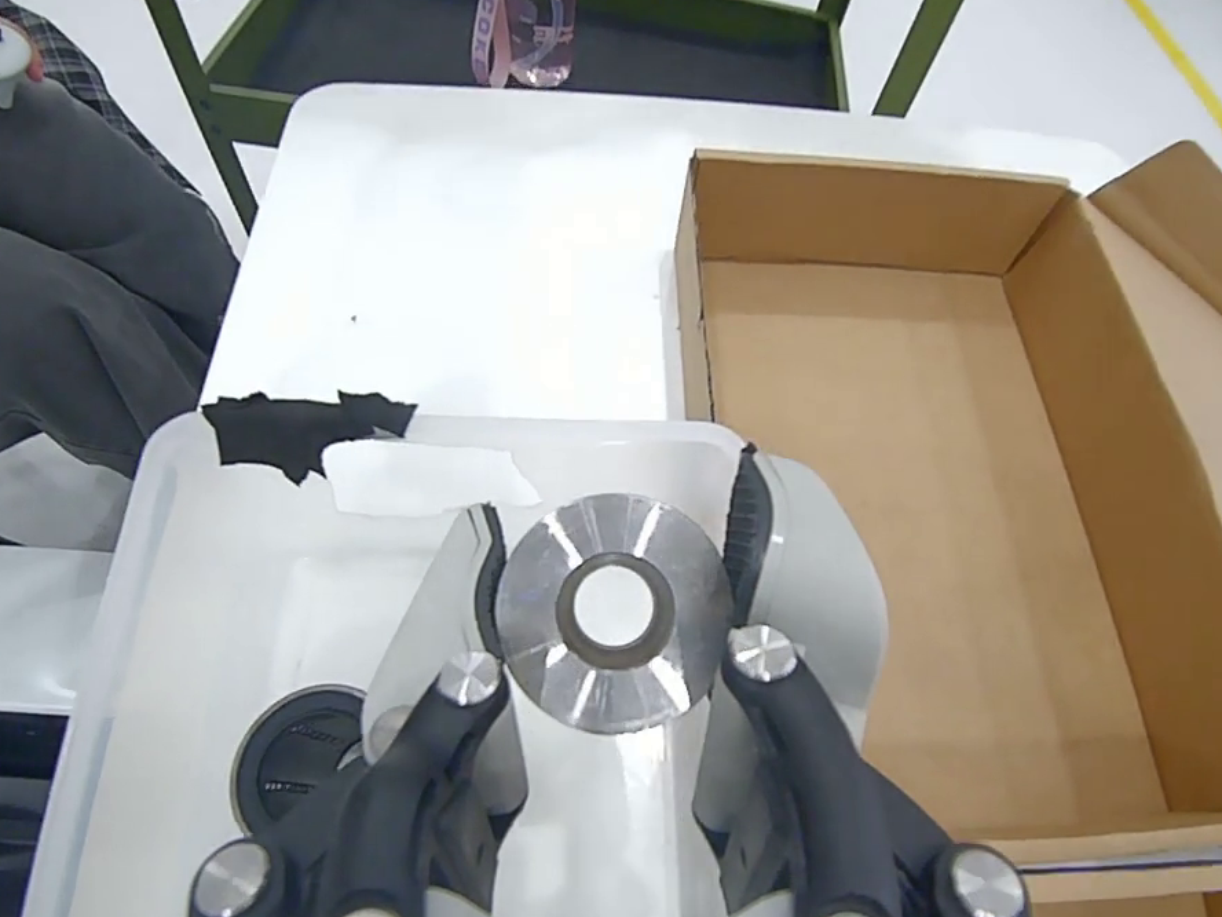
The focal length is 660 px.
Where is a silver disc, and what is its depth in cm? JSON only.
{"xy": [635, 654], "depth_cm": 11.0}
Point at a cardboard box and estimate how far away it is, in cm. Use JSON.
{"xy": [1173, 613], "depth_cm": 27.9}
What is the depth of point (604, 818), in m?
0.26
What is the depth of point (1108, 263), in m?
0.32
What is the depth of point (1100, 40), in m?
1.78
